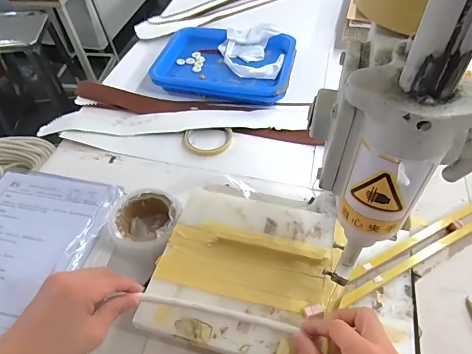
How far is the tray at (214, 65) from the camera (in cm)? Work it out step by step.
Edge pixels: (156, 58), (291, 70)
Actual span ≈ 29.8 cm
Apparent span = sqrt((291 - 156)^2 + (70 - 58)^2) = 136 px
Focal length ≈ 360 px
Distance from the camera = focal length * actual span / apparent span = 360 * 29.8 / 136 = 78.9 cm
